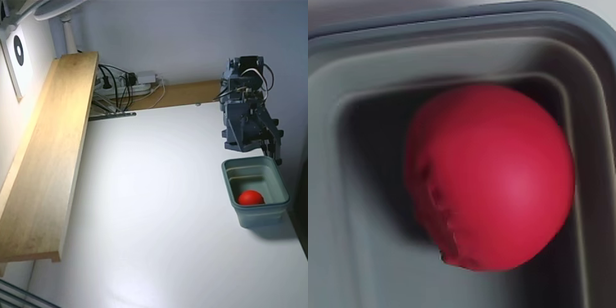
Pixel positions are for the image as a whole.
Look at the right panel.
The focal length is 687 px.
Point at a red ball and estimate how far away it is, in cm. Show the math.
Location: (489, 175)
Opposite edges: (489, 85), (489, 271)
Size in pixels = 271 - 85 = 186 px
Actual size ≈ 6.3 cm
Depth = focal length * actual size / size in pixels = 687 * 6.3 / 186 = 23.3 cm
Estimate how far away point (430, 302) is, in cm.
27.2
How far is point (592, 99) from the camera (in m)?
0.221
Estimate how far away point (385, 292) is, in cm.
27.1
